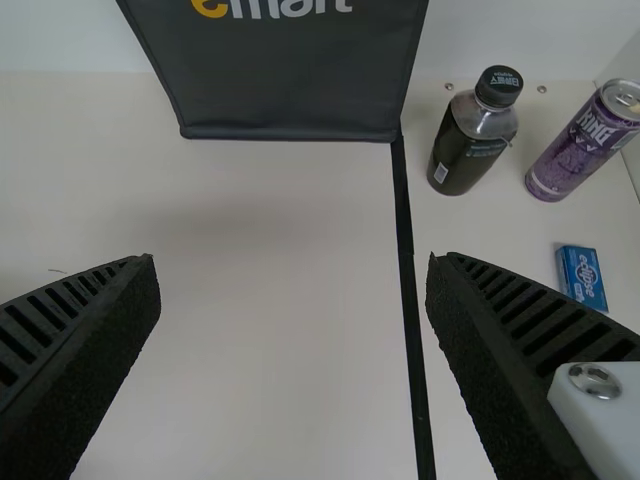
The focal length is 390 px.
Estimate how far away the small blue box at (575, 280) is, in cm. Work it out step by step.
Physical span ≈ 4.6 cm
Opposite edges: (560, 284), (601, 275)
Apparent span = √((601 − 560)² + (284 − 275)²) = 42 px
Depth = focal length × physical span / apparent span = 390 × 4.6 / 42 = 42.7 cm
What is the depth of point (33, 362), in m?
0.071
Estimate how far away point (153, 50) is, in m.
0.417
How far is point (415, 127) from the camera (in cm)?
55.6
